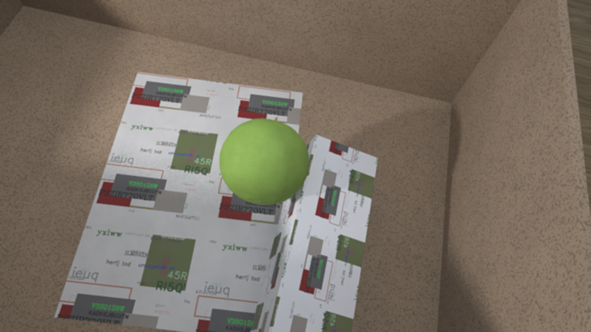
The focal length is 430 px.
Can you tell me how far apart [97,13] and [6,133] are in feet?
0.624

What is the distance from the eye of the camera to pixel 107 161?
1.585 feet

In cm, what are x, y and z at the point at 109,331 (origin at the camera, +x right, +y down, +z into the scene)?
(-17.5, 15.5, 40.3)

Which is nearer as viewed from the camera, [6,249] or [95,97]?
[6,249]

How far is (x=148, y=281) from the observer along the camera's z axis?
1.399 ft

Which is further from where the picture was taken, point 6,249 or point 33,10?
point 33,10

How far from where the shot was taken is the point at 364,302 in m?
0.434

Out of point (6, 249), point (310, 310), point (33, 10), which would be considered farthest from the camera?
point (33, 10)

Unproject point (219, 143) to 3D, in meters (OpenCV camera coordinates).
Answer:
(-0.089, -0.026, 0.504)

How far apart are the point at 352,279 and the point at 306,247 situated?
0.049m

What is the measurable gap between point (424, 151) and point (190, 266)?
0.301 metres

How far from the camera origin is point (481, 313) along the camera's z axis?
34.4cm

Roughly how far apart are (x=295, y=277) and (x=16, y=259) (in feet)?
0.932

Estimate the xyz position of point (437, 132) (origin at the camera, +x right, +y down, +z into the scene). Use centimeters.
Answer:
(17.7, -4.2, 53.7)

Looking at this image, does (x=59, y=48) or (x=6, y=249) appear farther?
(x=59, y=48)

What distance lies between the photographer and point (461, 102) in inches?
20.45

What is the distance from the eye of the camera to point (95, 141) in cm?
49.3

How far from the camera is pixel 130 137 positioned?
0.499 meters

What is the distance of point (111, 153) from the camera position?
488mm

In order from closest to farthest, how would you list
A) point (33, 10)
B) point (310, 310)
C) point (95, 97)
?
point (310, 310) → point (95, 97) → point (33, 10)

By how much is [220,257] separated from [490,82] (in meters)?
0.330

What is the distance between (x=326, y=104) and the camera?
54.3cm

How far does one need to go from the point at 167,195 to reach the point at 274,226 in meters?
0.121
